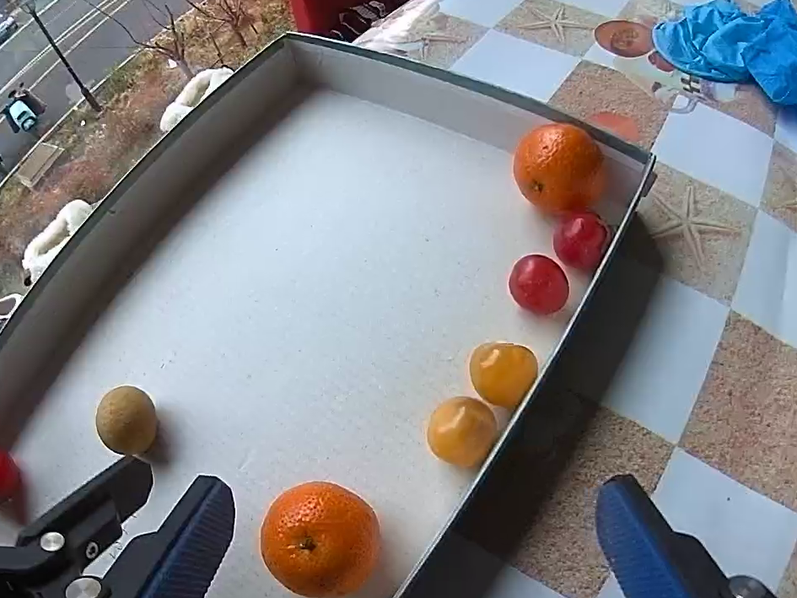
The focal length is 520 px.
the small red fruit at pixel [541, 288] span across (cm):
2.2
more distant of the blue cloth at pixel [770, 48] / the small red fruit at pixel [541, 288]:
blue cloth
